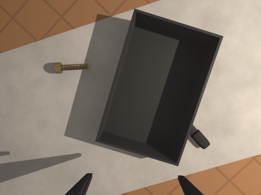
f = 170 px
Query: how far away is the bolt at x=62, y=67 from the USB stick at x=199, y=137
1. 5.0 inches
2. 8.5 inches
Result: 2
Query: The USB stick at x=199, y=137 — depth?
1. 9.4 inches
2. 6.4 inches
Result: 1
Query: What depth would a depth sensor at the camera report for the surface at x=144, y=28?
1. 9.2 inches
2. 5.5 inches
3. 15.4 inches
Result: 1
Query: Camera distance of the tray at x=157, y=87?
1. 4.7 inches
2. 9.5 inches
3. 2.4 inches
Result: 2
